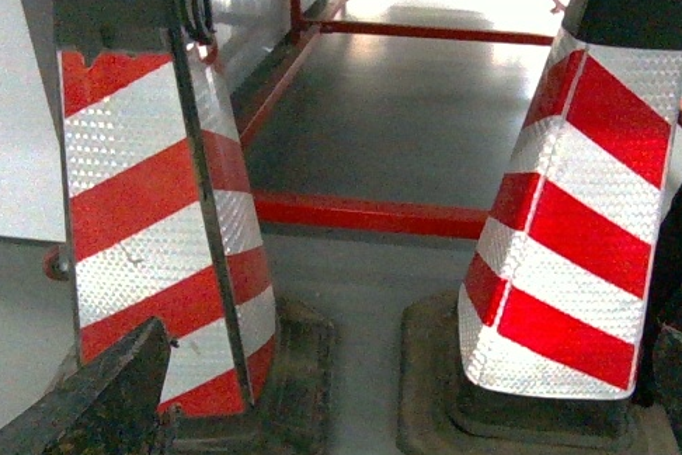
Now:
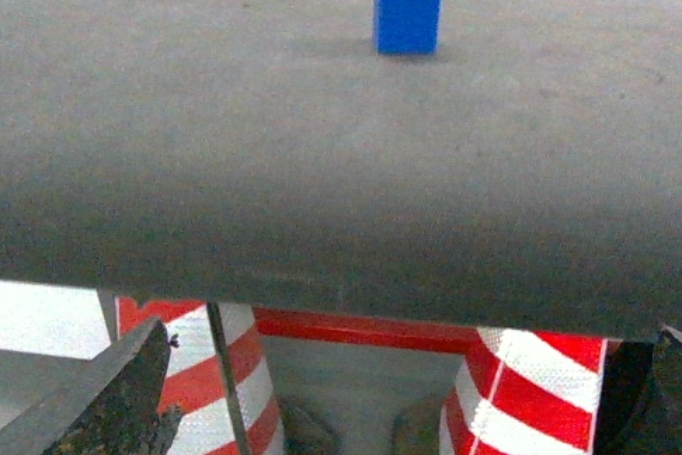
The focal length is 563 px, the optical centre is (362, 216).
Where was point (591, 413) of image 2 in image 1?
[649, 245]
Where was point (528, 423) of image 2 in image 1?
[572, 259]
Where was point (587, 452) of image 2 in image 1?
[642, 300]
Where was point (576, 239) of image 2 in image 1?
out of view
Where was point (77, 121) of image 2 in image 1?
out of view
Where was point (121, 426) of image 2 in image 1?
on the gripper
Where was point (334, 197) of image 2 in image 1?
out of view
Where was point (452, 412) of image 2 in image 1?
[474, 276]
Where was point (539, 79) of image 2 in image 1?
out of view
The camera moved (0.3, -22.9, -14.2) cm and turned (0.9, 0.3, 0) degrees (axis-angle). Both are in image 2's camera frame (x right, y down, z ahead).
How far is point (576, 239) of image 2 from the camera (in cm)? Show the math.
In image 1: out of view, so can't triangulate
Depth by eye ~ 26.3 cm
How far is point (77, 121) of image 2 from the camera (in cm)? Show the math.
In image 1: out of view, so can't triangulate
Depth by eye ~ 31.9 cm
